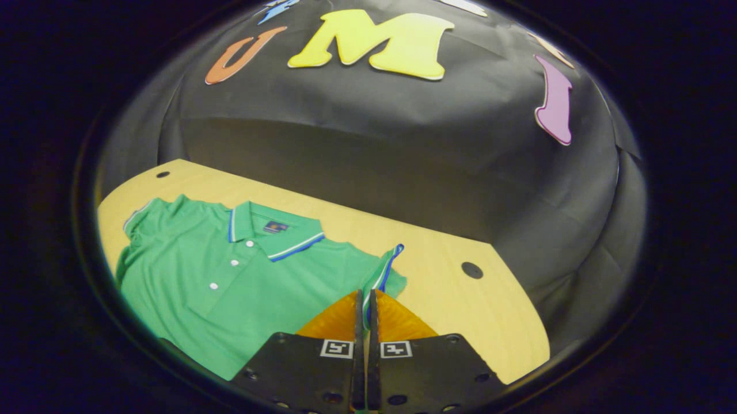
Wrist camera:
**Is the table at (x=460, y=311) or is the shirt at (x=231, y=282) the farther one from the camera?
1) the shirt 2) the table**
2) the table

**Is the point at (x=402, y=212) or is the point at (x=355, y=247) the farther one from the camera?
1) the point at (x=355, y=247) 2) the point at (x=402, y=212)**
2) the point at (x=402, y=212)

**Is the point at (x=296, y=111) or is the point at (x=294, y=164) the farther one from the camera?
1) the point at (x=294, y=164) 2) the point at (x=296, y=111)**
1) the point at (x=294, y=164)

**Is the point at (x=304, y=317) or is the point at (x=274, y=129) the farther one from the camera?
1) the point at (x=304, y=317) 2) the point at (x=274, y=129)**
2) the point at (x=274, y=129)

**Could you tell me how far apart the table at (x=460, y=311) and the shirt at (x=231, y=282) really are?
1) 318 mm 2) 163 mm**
1) 318 mm

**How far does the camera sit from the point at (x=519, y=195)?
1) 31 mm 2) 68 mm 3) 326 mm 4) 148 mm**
3) 326 mm

